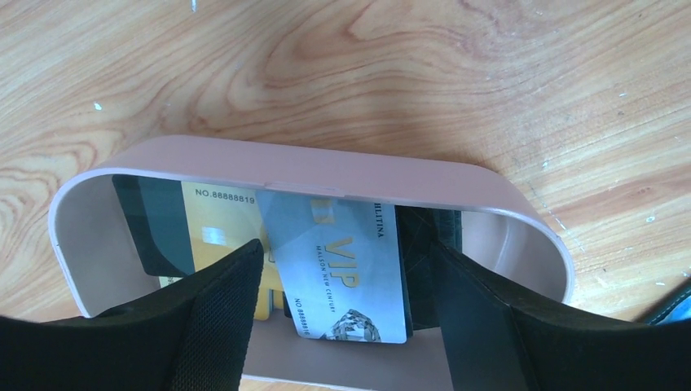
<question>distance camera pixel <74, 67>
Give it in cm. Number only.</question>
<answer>14.1</answer>
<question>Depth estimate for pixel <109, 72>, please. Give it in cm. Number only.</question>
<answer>14.1</answer>
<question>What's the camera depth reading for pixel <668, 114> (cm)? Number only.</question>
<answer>13.2</answer>
